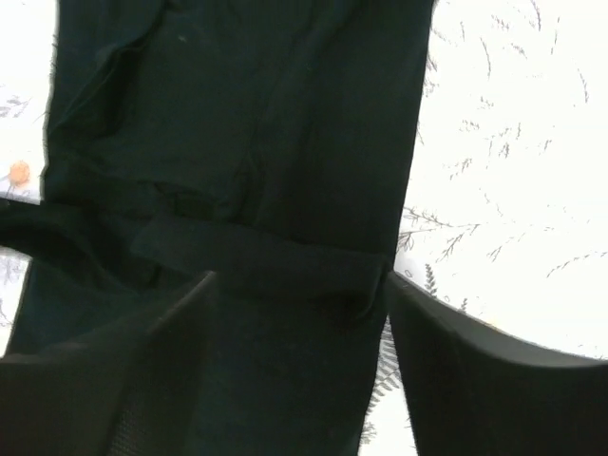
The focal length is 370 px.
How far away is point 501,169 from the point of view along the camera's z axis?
0.675 feet

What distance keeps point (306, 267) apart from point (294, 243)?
1.6 cm

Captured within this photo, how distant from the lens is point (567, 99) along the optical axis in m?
0.197

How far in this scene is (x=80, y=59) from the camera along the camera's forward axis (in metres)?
0.254

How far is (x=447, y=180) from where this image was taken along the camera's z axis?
0.212 m

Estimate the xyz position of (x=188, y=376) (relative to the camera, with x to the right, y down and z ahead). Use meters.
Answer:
(-0.034, 0.042, 0.109)

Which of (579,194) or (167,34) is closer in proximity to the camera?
(579,194)

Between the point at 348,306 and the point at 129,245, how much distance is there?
0.147 m

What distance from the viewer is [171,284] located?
241 millimetres

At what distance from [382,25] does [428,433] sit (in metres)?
0.205

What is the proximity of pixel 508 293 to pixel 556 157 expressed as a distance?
0.078 metres

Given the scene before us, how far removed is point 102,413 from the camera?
63mm

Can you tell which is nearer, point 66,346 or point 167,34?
point 66,346

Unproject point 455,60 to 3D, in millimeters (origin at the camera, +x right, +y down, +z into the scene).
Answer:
(85, -97, 208)

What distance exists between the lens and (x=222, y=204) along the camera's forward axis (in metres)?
0.231

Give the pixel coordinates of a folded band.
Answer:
(266, 252)

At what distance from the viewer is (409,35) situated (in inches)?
8.18

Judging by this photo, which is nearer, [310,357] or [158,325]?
[158,325]
